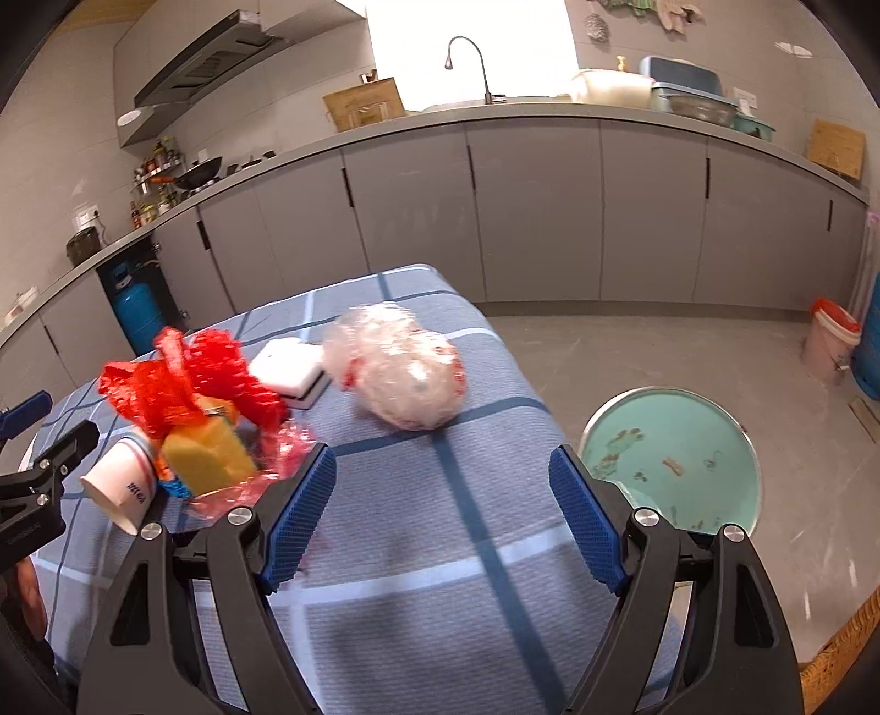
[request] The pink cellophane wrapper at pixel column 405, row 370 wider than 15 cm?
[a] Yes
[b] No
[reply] [b]
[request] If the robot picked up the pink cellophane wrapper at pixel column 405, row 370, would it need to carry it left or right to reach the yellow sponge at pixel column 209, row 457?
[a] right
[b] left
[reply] [b]
